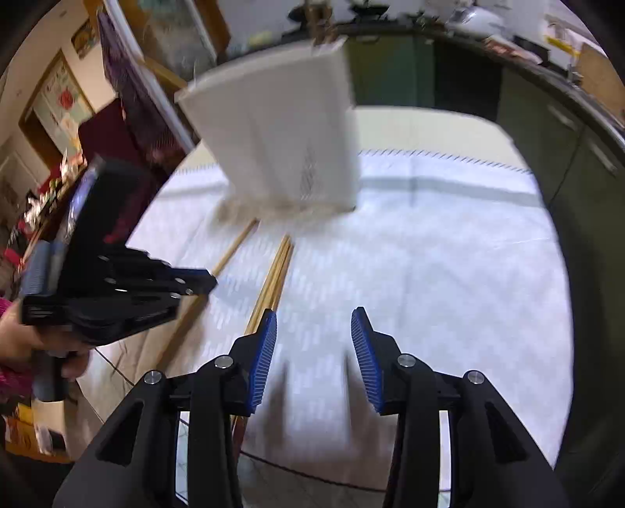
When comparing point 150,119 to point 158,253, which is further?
point 150,119

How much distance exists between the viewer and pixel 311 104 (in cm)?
14.3

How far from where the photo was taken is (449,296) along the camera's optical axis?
0.569 ft

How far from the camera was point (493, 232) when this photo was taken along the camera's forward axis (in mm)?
189

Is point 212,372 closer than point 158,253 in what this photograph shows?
Yes

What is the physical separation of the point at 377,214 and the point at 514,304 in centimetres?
16.1

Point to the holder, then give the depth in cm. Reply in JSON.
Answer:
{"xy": [281, 145], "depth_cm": 18.2}

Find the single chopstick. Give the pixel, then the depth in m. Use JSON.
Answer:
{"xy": [231, 254], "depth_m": 0.252}

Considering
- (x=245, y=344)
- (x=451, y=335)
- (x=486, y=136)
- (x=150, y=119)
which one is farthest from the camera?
(x=150, y=119)

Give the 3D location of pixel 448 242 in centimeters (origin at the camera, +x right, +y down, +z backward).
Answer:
(12.9, -1.4, -19.8)

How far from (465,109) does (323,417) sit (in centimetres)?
130.0

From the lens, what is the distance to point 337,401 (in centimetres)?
15.4

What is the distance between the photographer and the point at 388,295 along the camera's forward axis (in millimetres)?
188

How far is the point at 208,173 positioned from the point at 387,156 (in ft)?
0.94

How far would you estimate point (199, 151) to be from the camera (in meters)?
0.44

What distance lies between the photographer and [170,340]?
0.21 m

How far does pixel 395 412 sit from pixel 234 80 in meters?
0.21

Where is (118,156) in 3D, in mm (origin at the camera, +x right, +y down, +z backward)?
(-931, -496, -807)

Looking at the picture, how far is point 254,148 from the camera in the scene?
7.53 inches

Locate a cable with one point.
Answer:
[313,475]
